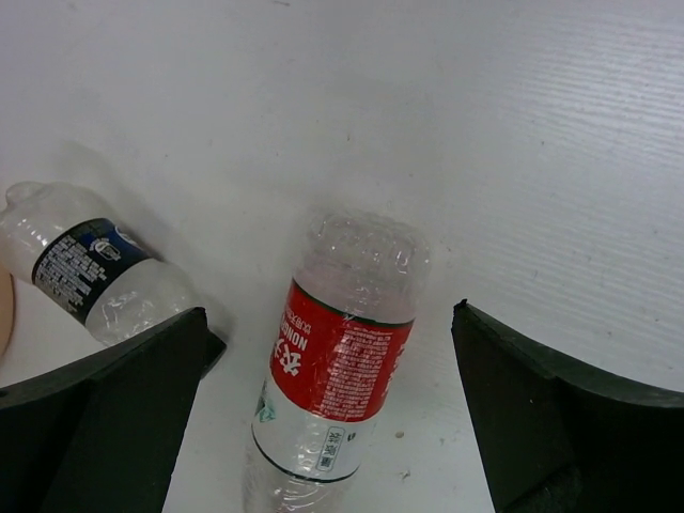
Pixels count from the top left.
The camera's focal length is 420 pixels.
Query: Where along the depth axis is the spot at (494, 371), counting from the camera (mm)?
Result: 107 mm
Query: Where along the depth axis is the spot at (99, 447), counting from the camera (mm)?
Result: 84 mm
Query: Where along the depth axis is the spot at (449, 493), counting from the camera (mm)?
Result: 246 mm
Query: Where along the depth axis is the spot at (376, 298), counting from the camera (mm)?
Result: 179 mm
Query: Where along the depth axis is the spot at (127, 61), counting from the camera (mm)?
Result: 261 mm
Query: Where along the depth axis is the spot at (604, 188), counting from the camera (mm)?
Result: 194 mm
